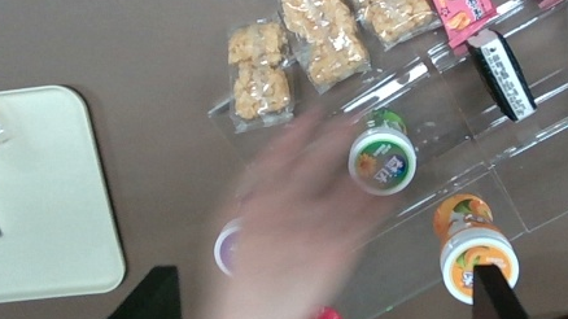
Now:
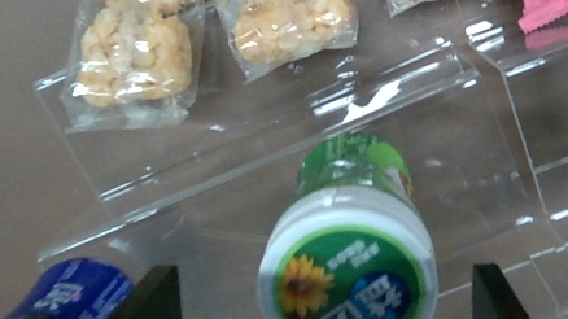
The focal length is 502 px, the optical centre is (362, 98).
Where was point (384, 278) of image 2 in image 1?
[394, 157]
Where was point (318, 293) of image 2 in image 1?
[371, 166]
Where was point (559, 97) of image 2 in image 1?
hidden
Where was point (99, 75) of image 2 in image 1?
[247, 103]
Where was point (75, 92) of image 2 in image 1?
[236, 113]
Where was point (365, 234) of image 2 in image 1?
[384, 141]
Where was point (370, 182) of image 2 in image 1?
[386, 125]
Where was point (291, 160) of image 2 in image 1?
[347, 128]
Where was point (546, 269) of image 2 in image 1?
[497, 172]
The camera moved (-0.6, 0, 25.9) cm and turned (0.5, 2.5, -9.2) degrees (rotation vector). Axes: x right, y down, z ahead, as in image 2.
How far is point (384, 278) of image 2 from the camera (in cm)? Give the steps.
Match in image 1: (394, 157)
Lens distortion: small
With the camera's turn undone = (394, 157) rotated by (-0.5, -2.5, 9.2) degrees = (362, 164)
Parallax in y = 164 - 278 = -114 px
Pixels from centre = 164 - 98 = 66 px
Depth = (focal length * move down - pixels from centre * move ahead) / parallax = (502 * 0 - 66 * 25.9) / (-114) = (0 - 1709.4) / (-114) = -1709.4 / (-114) = 15.0 cm
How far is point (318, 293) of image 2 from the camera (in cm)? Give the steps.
Match in image 1: (371, 166)
Lens distortion: small
With the camera's turn undone = (371, 166) rotated by (-0.5, -2.5, 9.2) degrees = (338, 169)
Parallax in y = 169 - 293 = -124 px
Pixels from centre = 169 - 98 = 71 px
Depth = (focal length * move down - pixels from centre * move ahead) / parallax = (502 * 0 - 71 * 25.9) / (-124) = (0 - 1838.9) / (-124) = -1838.9 / (-124) = 14.8 cm
